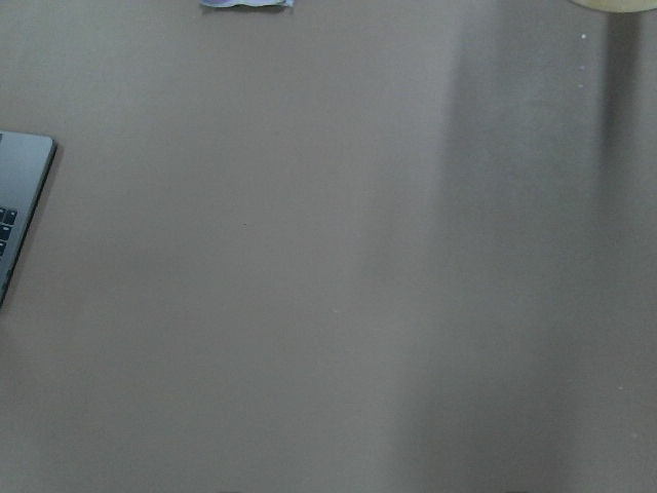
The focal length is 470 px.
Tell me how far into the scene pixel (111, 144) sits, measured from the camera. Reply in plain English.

It's 53.5 cm away.

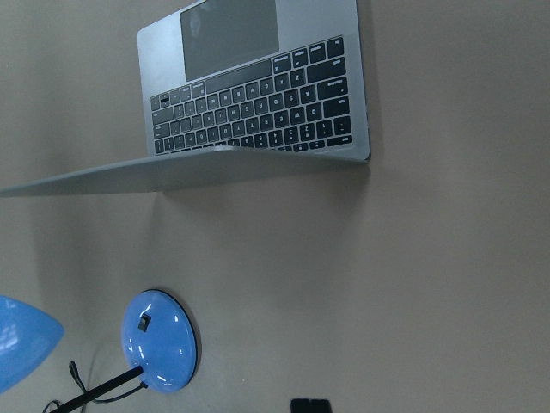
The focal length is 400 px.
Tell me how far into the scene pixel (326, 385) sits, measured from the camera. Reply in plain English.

It's 41.8 cm away.

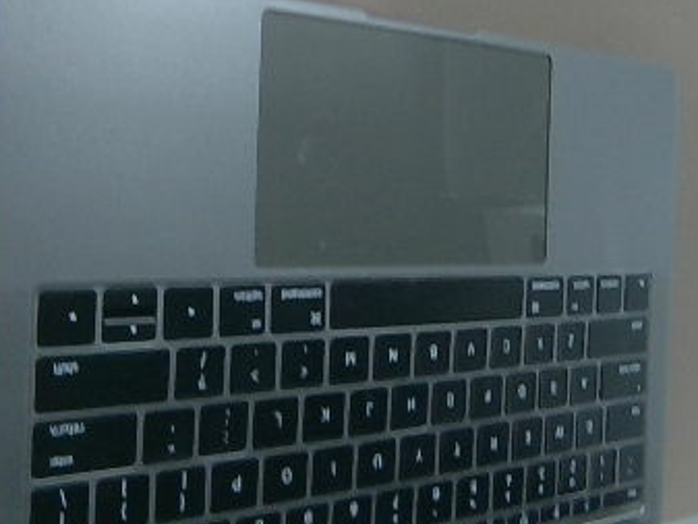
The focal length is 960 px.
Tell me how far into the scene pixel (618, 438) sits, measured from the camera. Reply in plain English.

It's 42.9 cm away.

